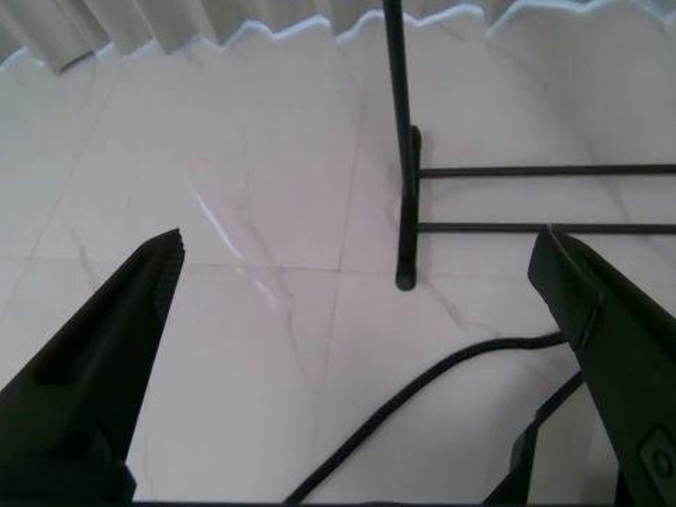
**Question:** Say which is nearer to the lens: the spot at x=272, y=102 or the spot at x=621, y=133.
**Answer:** The spot at x=621, y=133.

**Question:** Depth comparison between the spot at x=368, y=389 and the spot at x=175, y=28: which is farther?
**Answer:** The spot at x=175, y=28.

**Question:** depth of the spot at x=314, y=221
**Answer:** 102.5 cm.

